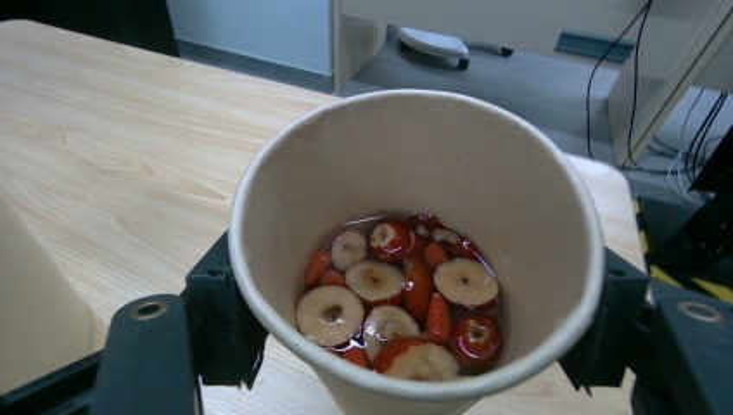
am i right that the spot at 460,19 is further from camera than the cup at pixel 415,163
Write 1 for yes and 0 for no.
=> 1
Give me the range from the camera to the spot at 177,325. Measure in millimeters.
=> Somewhere near 60 mm.
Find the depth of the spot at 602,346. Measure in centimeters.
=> That's 7.0 cm.
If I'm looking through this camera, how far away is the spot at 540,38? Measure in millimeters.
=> Close to 1206 mm.
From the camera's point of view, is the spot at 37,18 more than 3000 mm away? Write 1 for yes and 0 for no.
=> 0
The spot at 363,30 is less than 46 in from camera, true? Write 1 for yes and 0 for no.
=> 0
